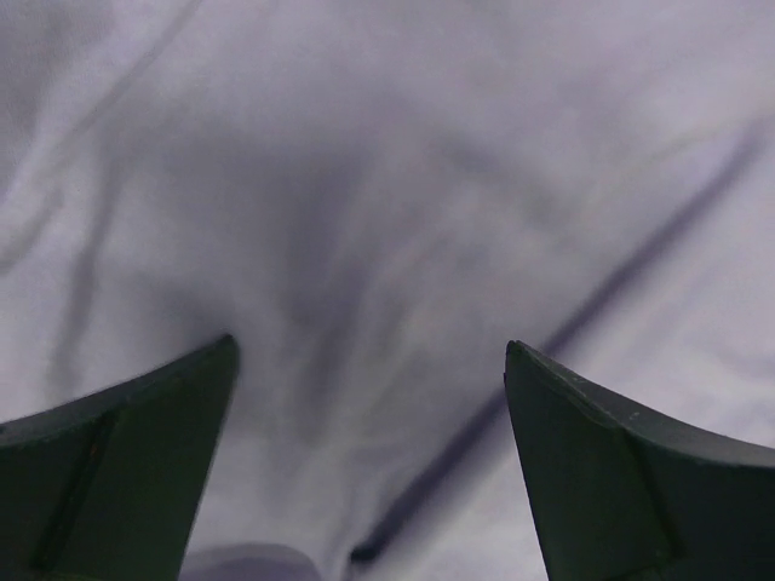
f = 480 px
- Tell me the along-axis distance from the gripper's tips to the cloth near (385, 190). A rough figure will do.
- The cloth near (385, 190) is 4 centimeters ahead.
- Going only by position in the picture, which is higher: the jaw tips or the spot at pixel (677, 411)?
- The jaw tips are higher in the picture.
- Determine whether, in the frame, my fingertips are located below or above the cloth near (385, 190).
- In the frame, the fingertips are below the cloth near (385, 190).
